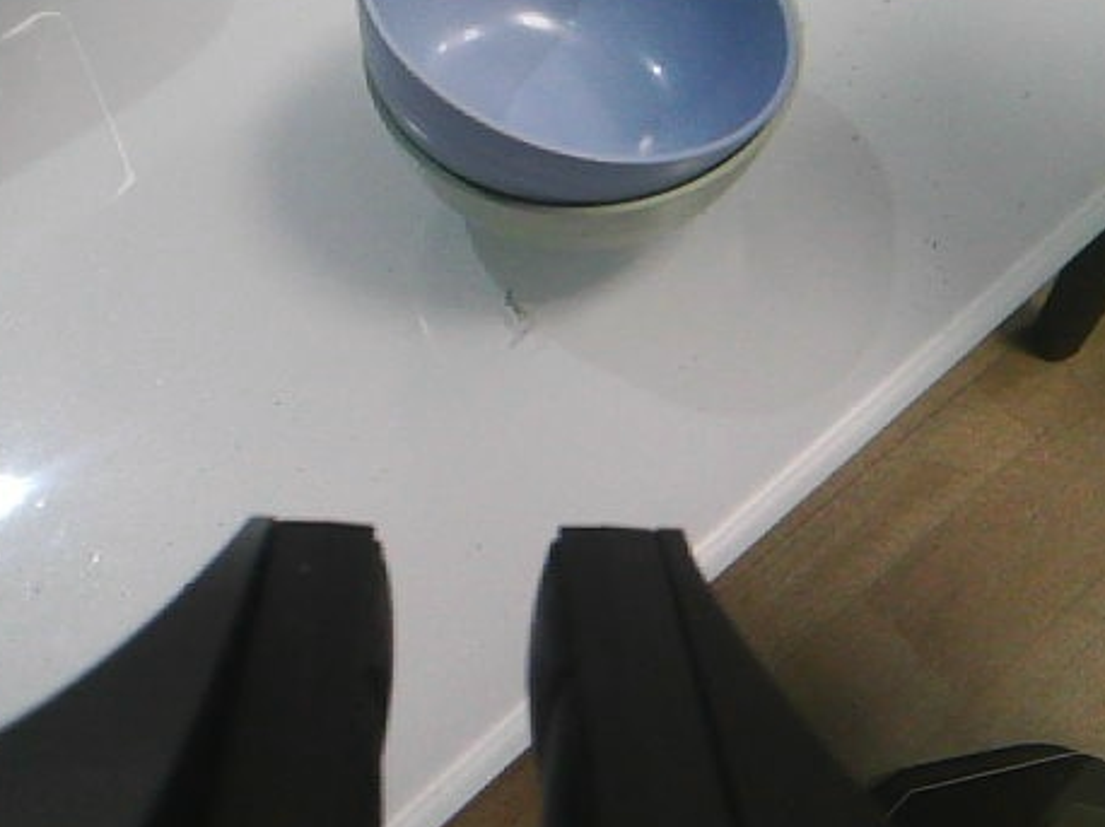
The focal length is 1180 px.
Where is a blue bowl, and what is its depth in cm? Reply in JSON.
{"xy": [580, 44], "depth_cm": 41.0}
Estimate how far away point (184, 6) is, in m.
0.462
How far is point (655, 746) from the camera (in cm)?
8.3
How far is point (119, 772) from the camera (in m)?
0.073
